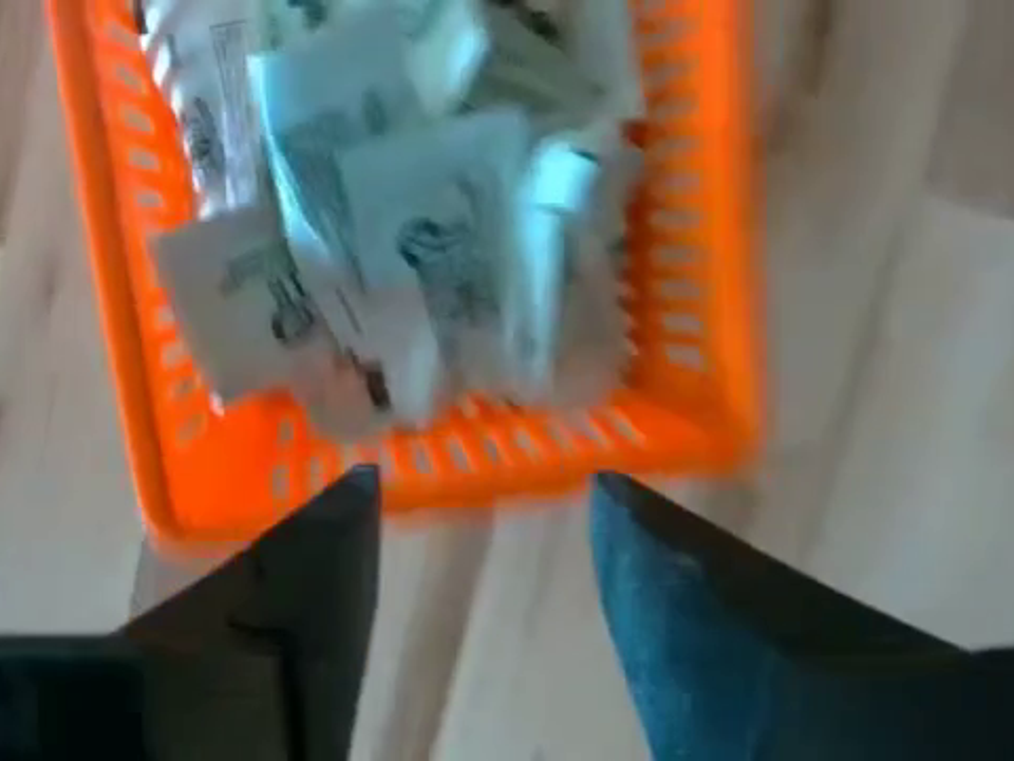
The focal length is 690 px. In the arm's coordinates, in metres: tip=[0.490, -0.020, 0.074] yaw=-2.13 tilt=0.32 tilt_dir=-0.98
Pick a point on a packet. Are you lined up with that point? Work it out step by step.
Packet: at (432, 178)
Spot straight below the gripper: (477, 487)
Error right in the picture ~ -0.008 m
Error up in the picture ~ 0.056 m
Picture right, in the arm's axes = (cos(yaw), sin(yaw)) = (cos(-2.13), sin(-2.13)) = (-0.531, -0.848)
Picture up, in the arm's axes = (-sin(yaw), cos(yaw)) = (0.848, -0.531)
Move = error right * picture right + error up * picture up = -0.008 * (-0.531, -0.848) + 0.056 * (0.848, -0.531) = (0.052, -0.023) m
Target = tip + move = (0.490, -0.020) + (0.052, -0.023) = (0.542, -0.043) m
Length of the move = sqrt(0.052**2 + (-0.023)**2) = 0.057 m
Lined up (within 0.02 m)? 0.057 >= 0.02, so no
